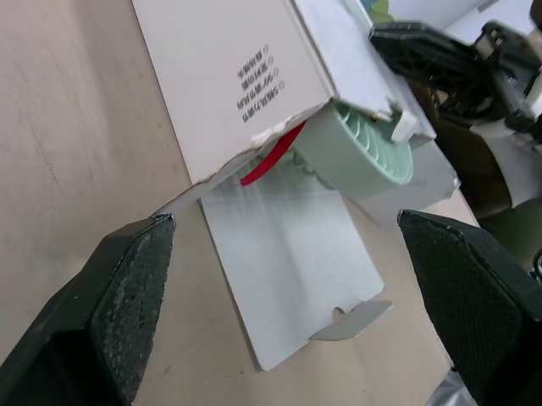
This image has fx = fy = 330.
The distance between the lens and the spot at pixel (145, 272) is 0.076 m.
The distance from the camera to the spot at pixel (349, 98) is 0.123 m.
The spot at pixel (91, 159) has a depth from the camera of 0.136 m.
